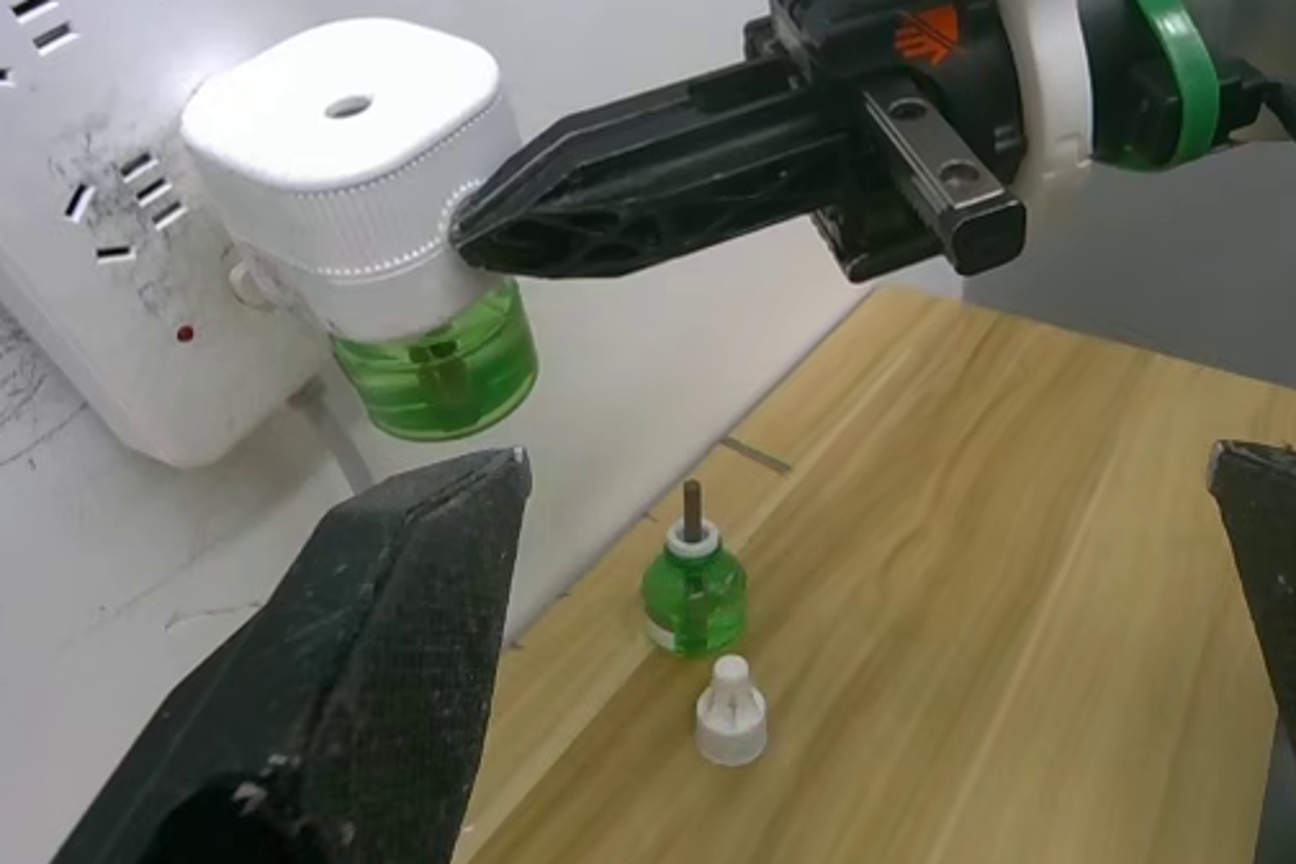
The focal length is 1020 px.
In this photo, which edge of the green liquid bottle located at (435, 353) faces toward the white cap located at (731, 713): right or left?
right
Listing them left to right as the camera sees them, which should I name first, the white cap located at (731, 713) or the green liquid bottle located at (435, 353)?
the green liquid bottle
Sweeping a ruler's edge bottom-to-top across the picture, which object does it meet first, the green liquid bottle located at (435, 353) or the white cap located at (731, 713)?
the white cap
